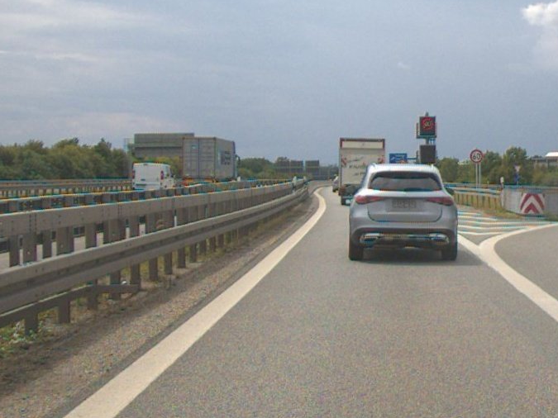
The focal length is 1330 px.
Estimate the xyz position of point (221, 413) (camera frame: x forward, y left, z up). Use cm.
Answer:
(857, 35, -123)

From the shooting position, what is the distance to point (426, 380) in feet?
32.1

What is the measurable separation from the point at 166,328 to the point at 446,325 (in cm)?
279

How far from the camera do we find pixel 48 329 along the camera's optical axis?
13486 millimetres

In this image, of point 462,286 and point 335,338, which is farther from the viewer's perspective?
point 462,286

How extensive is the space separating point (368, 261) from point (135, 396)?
533 inches

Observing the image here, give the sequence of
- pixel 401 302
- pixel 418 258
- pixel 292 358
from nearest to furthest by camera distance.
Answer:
pixel 292 358, pixel 401 302, pixel 418 258

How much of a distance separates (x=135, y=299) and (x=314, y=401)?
7655mm

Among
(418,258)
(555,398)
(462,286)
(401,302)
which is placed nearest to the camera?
(555,398)

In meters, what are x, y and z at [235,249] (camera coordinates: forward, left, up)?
(26.99, 0.86, -0.78)

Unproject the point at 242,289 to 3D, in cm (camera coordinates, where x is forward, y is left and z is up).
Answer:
(1739, 46, -99)

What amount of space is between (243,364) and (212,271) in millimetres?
10726

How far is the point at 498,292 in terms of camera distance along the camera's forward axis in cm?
1662

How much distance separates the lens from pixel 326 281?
18.7m

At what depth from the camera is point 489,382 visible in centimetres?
953

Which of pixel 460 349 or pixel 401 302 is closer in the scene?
pixel 460 349

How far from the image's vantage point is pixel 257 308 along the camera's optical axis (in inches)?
593

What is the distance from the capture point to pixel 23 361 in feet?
37.3

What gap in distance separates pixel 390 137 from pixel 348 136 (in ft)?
6.67

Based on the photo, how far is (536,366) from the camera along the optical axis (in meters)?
10.5

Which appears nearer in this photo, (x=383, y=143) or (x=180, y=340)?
(x=180, y=340)

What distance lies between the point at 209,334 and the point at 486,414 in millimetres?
4740

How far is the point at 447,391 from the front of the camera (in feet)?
30.2
